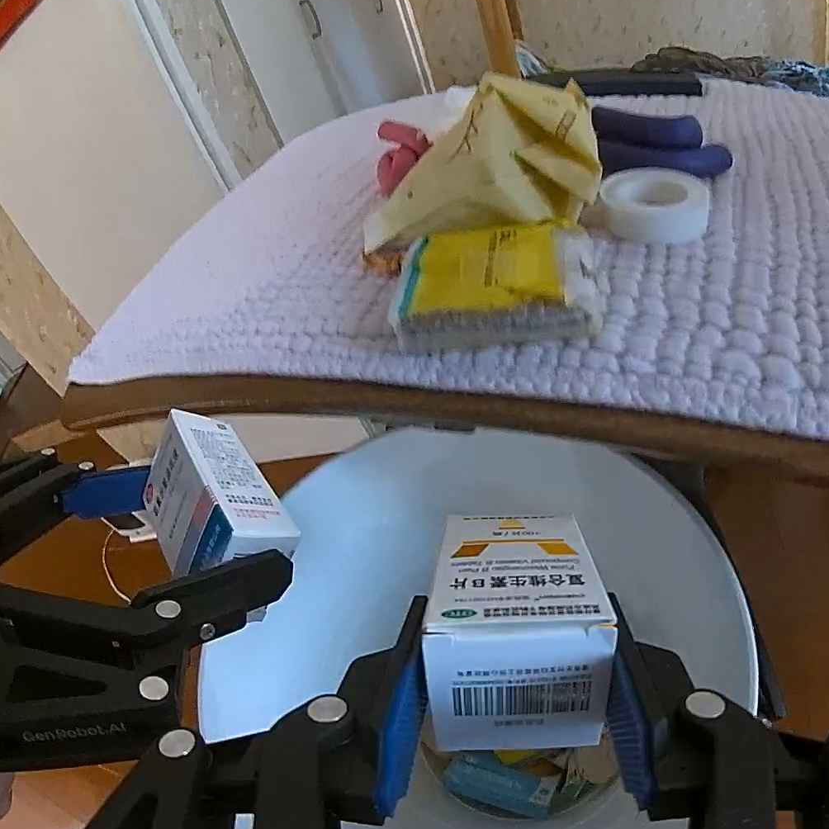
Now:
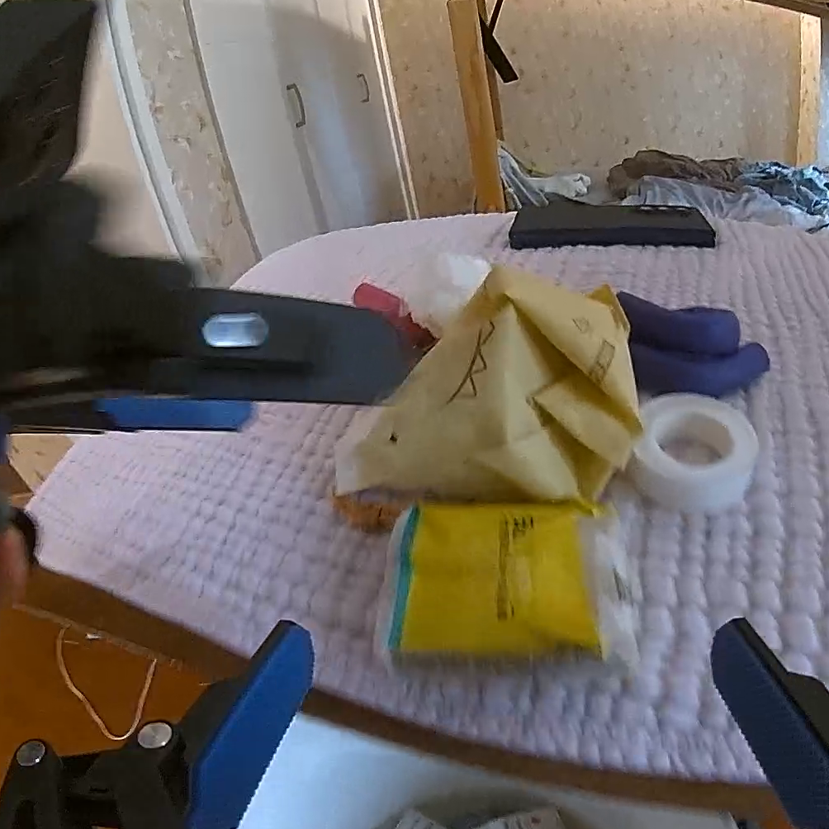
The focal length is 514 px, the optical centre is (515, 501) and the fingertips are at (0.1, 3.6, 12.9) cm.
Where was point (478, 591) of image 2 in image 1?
[471, 273]
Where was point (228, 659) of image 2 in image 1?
[269, 381]
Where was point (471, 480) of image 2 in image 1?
[469, 219]
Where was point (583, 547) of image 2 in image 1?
[555, 243]
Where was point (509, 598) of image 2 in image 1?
[494, 274]
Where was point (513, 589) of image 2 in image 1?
[498, 269]
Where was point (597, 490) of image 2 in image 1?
[571, 218]
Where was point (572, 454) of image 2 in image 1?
[549, 193]
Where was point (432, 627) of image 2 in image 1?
[433, 297]
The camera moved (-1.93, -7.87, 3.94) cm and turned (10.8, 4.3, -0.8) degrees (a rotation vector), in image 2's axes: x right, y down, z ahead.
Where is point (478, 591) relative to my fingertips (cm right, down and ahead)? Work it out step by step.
In image 1: (471, 273)
Lens distortion: too large to triangulate
Estimated depth ≈ 15.8 cm
Right of the camera = (x − centre x) × depth / focal length = (478 − 515) × 15.8 / 514 = -1.1 cm
Down from the camera = (y − centre y) × depth / focal length = (591 − 501) × 15.8 / 514 = 2.8 cm
From the fingertips = (right, down, depth) − fingertips = (-1.1, 2.8, 15.8) − (0.1, 3.6, 12.9) = (-1.2, -0.8, 2.9) cm
Between the fingers? no
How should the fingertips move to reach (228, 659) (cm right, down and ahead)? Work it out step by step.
In image 1: (269, 381)
Lens distortion: too large to triangulate
Estimated depth ≈ 17.5 cm
Right of the camera ≈ -11.5 cm
Down from the camera ≈ 6.3 cm
From the fingertips = (right, down, depth) − fingertips = (-11.5, 6.3, 17.5) − (0.1, 3.6, 12.9) = (-11.6, 2.7, 4.6) cm
Between the fingers? no
